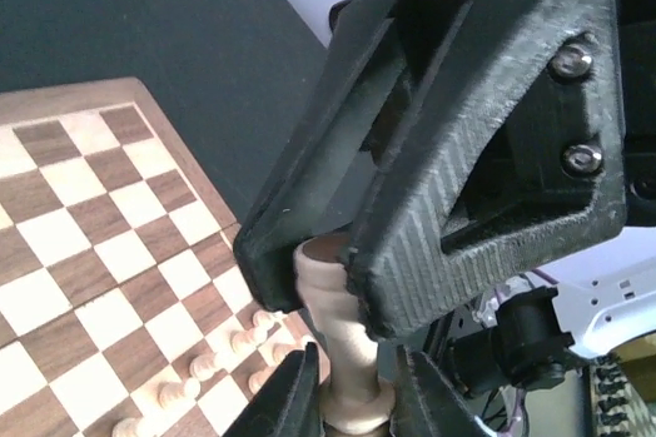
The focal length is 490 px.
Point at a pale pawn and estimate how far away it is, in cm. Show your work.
Position in the image: (132, 432)
Edges: (112, 435), (153, 435)
Size in the image = 153 - 112 = 41 px
Real size: about 2.3 cm
Distance = focal length * real size / size in the image = 490 * 2.3 / 41 = 27.5 cm
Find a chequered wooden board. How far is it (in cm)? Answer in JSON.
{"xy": [98, 278], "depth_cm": 29.7}
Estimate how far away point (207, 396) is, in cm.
31.3
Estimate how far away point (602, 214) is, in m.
0.106
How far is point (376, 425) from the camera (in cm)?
8.6
